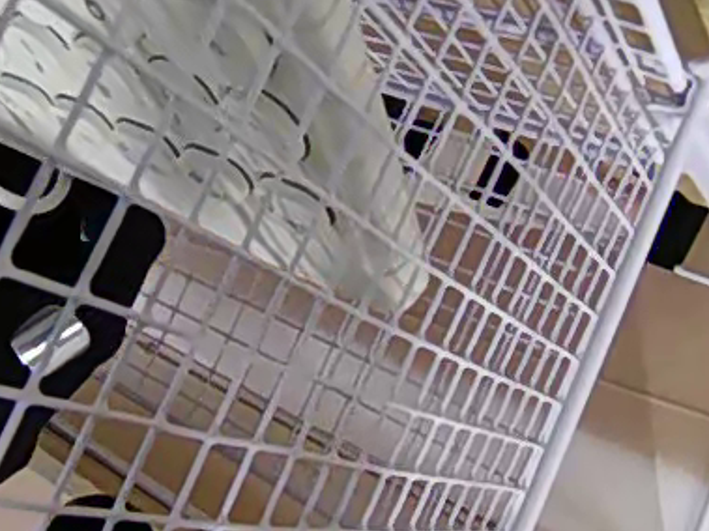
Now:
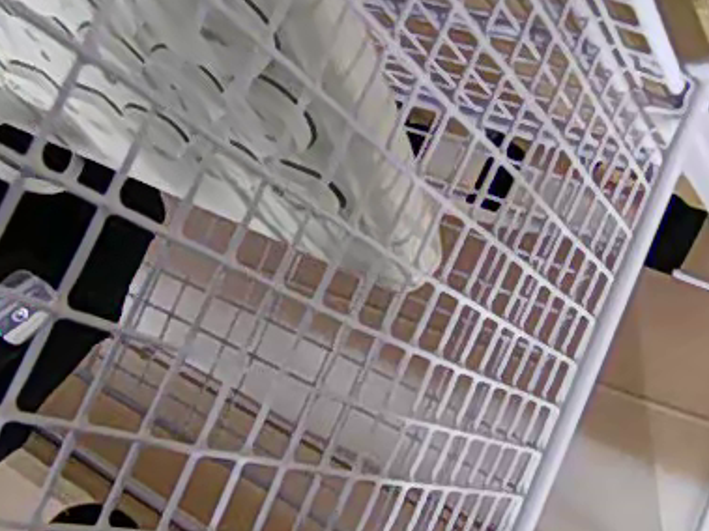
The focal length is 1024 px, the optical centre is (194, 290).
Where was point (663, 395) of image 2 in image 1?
[664, 390]
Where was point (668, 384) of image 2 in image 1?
[670, 379]
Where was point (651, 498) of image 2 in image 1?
[652, 491]
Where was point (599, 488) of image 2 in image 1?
[600, 482]
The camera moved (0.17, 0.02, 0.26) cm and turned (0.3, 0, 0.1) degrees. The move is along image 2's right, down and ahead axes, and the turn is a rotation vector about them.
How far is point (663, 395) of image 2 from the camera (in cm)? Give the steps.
Same point in image 1: (664, 390)
Lens distortion: small
Without the rotation = (664, 390) rotated by (-0.3, 0, -0.1) degrees = (664, 395)
Shift in x = 664 - 663 = 1 px, too small to triangulate
Depth ≈ 43.6 cm
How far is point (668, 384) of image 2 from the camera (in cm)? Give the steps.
Same point in image 1: (670, 379)
Lens distortion: small
Without the rotation = (670, 379) rotated by (-0.3, 0, -0.1) degrees = (670, 384)
Shift in x = 670 - 668 = 2 px, too small to triangulate
Depth ≈ 43.6 cm
